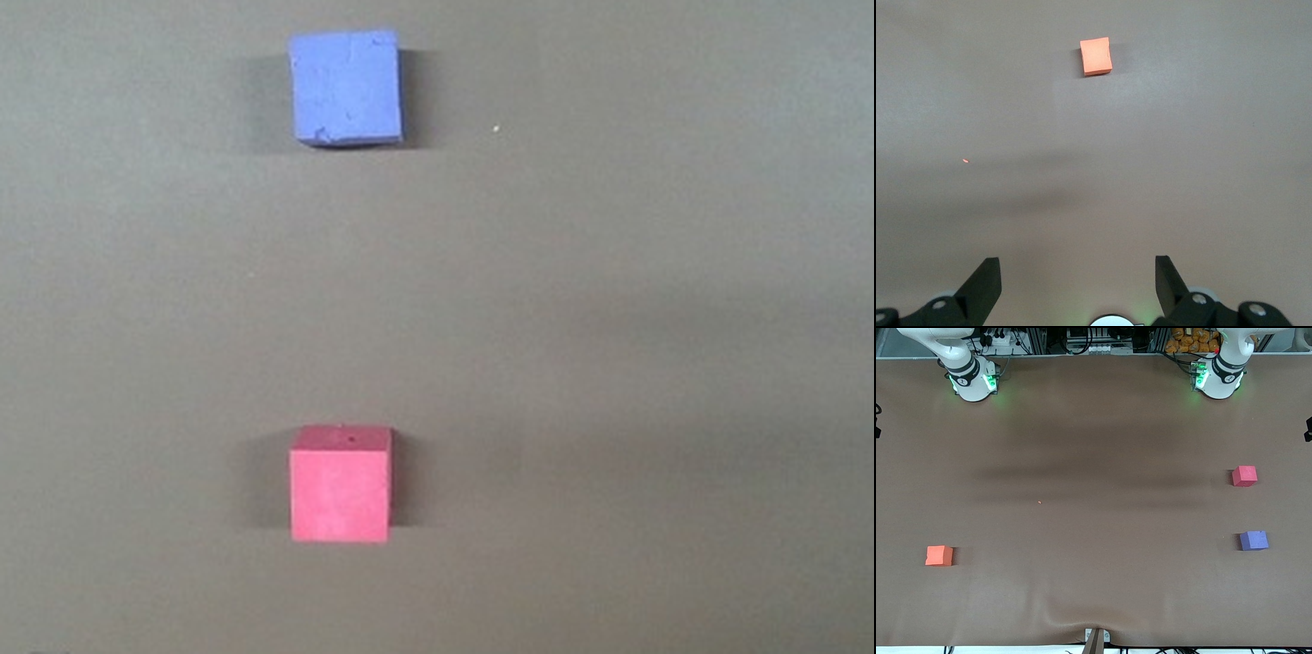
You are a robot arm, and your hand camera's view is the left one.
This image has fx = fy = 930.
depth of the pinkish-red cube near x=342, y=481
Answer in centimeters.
57.0
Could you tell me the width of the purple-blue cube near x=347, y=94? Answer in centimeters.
6.3
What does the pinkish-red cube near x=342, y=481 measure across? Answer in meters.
0.063
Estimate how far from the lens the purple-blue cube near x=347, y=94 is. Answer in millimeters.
529
